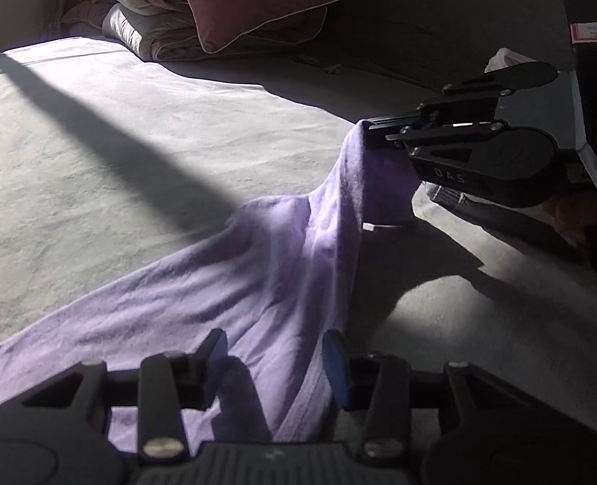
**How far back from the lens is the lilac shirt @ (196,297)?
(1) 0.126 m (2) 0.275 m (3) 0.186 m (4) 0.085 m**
3

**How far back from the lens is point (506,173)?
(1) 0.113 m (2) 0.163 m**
2

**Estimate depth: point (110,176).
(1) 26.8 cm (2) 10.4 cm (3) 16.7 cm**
1

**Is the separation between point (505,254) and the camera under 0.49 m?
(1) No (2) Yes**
2

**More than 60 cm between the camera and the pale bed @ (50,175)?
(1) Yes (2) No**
2

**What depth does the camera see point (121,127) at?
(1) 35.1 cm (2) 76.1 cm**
1

